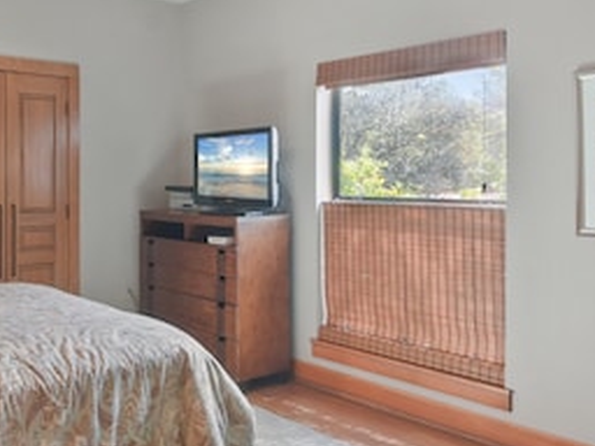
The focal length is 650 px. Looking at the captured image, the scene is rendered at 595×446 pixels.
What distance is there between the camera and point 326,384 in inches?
170

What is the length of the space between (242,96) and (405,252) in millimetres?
1668

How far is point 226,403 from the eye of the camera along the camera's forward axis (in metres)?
2.36

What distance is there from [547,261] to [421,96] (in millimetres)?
1158

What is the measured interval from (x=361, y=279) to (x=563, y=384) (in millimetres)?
1199

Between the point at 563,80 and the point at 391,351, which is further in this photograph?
the point at 391,351

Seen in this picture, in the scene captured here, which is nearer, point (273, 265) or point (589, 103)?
point (589, 103)

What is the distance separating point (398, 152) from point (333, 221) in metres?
0.60

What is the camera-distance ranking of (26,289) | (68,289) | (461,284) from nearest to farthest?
(26,289)
(461,284)
(68,289)

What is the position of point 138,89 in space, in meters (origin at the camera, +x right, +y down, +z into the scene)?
(-1.25, -1.04, 4.82)

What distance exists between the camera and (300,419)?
3.78 metres

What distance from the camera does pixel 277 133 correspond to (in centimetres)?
445

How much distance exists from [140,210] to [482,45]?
2.66m

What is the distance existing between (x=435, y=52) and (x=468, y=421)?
1.95 meters

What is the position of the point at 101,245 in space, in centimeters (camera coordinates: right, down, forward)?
(-147, 16, 462)

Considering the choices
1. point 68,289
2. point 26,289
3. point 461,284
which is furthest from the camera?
point 68,289

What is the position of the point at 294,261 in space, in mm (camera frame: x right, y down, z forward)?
(-65, 247, 4475)

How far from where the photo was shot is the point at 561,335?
3.39 m

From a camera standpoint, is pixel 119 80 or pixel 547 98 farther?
pixel 119 80

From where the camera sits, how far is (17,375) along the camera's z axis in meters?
1.85

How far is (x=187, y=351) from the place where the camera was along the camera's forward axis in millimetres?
2275

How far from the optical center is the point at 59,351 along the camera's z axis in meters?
2.03

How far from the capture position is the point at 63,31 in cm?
431
